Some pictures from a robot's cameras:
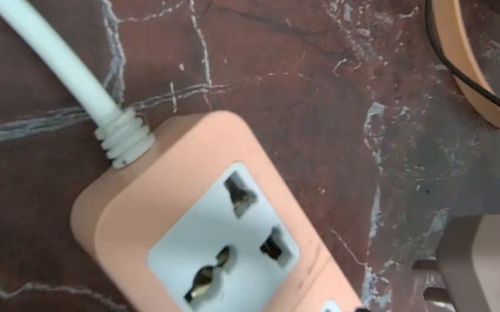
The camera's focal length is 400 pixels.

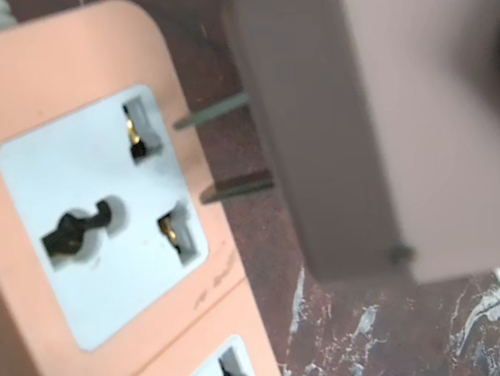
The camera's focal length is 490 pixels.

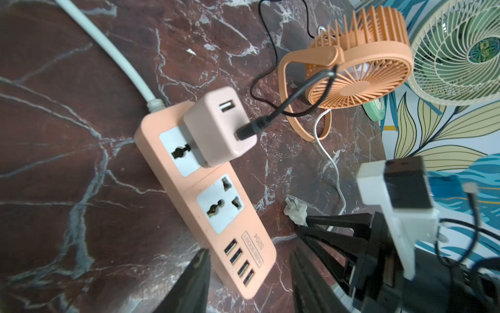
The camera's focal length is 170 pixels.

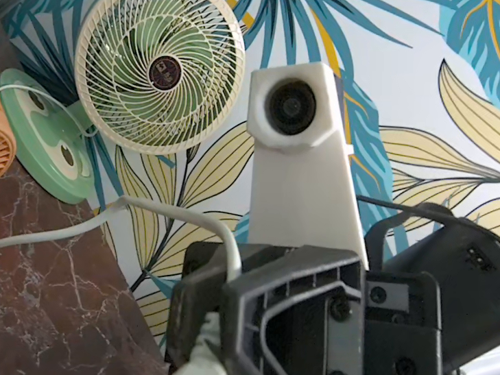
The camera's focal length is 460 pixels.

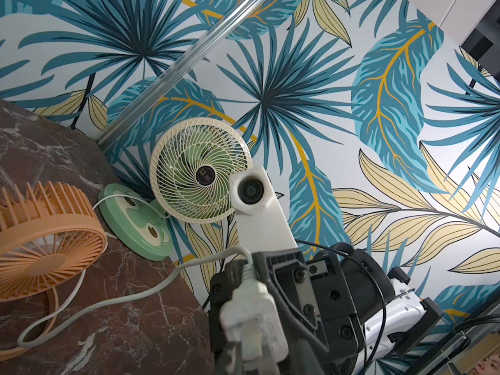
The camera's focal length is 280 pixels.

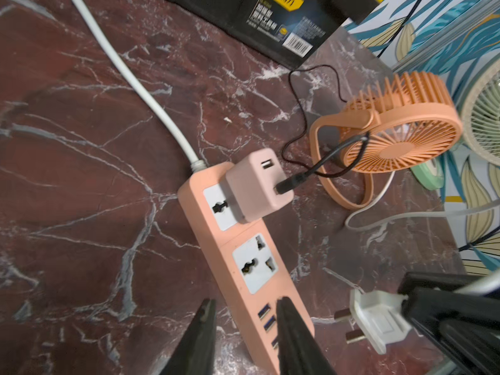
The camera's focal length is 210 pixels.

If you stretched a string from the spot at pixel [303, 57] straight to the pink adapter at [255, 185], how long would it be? 27.0 centimetres
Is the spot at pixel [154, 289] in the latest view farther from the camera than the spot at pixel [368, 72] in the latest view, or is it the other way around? the spot at pixel [368, 72] in the latest view
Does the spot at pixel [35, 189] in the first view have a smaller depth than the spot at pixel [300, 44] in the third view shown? yes
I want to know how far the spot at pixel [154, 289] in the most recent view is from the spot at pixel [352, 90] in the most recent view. 51.8 centimetres
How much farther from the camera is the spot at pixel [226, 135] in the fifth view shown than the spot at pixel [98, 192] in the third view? 52.5 centimetres
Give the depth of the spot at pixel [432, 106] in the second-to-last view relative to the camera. 71.5 centimetres
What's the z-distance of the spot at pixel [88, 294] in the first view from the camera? 11.9 centimetres
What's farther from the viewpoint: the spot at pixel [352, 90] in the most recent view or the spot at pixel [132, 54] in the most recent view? the spot at pixel [352, 90] in the most recent view
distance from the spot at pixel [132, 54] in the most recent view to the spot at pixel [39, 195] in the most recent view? 14.2 centimetres
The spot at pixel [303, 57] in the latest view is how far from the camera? 32.2 centimetres
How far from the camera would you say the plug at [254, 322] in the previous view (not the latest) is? 9.3 centimetres
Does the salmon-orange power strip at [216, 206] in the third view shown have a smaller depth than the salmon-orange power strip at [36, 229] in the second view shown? no
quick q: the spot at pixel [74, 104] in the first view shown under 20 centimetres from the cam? yes
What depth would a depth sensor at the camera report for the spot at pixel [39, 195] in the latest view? 13.1 centimetres
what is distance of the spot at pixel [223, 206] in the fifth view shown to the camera 68.0 centimetres
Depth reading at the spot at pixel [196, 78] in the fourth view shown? 63.0 centimetres
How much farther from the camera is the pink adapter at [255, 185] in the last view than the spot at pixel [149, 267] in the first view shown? 4.4 centimetres
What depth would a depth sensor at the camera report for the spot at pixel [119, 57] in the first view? 12.1 centimetres
